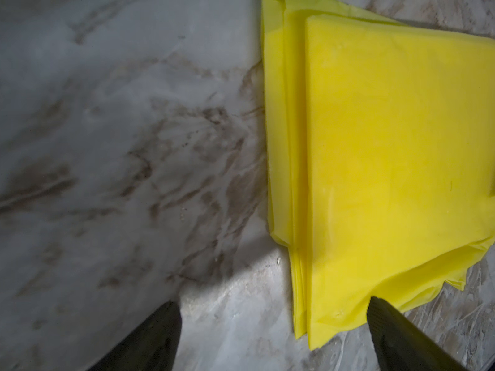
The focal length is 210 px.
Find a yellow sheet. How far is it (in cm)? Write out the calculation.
Pixel: (413, 94)
Opposite edges: (411, 308), (415, 28)
Size in pixels = √((415 − 411)² + (308 − 28)²) = 280 px
True size ≈ 17.4 cm
Depth = focal length × true size / size in pixels = 210 × 17.4 / 280 = 13.0 cm
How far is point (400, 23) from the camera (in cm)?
12.9
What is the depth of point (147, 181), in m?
0.09
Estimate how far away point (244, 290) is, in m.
0.11
